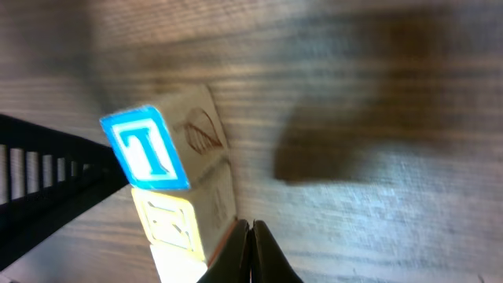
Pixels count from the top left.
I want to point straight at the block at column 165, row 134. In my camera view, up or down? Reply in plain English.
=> Shift up, then it points at the block at column 165, row 134.
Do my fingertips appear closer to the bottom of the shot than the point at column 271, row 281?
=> No.
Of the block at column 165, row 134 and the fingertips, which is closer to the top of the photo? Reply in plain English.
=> The block at column 165, row 134 is closer to the top edge than the fingertips.
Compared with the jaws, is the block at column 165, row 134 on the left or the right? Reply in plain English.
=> Left!
